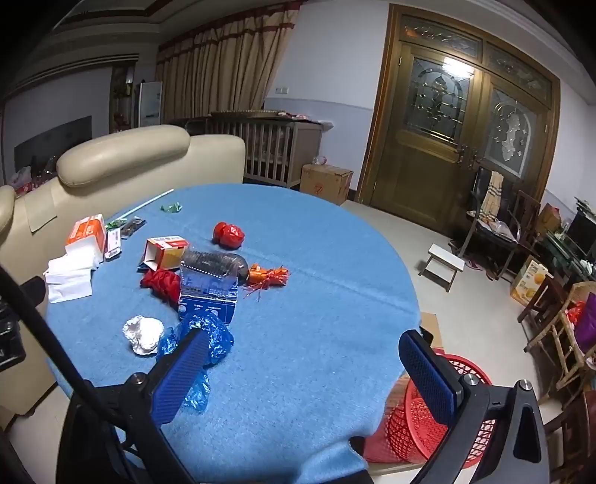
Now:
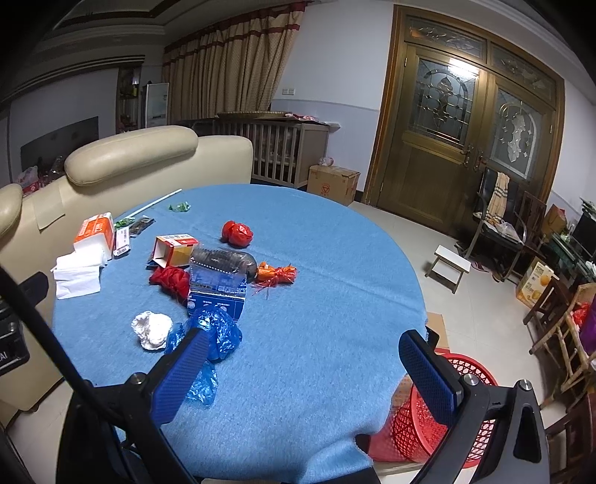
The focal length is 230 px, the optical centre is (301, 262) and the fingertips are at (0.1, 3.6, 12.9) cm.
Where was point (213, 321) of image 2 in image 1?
[203, 326]
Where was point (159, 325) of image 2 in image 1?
[150, 329]
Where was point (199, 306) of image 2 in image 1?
[190, 311]
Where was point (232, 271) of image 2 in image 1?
[222, 274]
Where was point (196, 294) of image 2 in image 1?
[187, 298]
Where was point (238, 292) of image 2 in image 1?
[229, 295]
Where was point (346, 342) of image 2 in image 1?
[338, 344]
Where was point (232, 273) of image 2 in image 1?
[222, 276]
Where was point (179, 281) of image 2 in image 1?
[170, 284]
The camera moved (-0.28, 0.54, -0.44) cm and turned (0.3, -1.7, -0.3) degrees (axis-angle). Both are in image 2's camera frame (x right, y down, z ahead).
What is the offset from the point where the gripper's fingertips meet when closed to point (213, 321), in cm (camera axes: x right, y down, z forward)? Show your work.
Same point in image 1: (203, 326)
Lens distortion: small
Corrected for the turn = (203, 326) rotated by (-0.3, 1.7, 0.3) degrees = (210, 326)
Disparity in y = 326 - 321 = 5 px, too small to triangulate
Depth by eye ~ 24.5 cm
Right of the camera ~ -10.2 cm
Down from the camera ~ 6.9 cm
Offset = (right, down, depth) - fingertips = (-10.2, 6.9, 24.5) - (0.1, 3.6, 12.9) = (-10.3, 3.3, 11.6) cm
Between the fingers? no
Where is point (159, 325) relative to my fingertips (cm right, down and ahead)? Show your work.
Same point in image 1: (150, 329)
Lens distortion: too large to triangulate
Depth by eye ~ 25.3 cm
Right of the camera ~ -18.9 cm
Down from the camera ~ 8.3 cm
Offset = (right, down, depth) - fingertips = (-18.9, 8.3, 25.3) - (0.1, 3.6, 12.9) = (-19.0, 4.7, 12.4) cm
Between the fingers? no
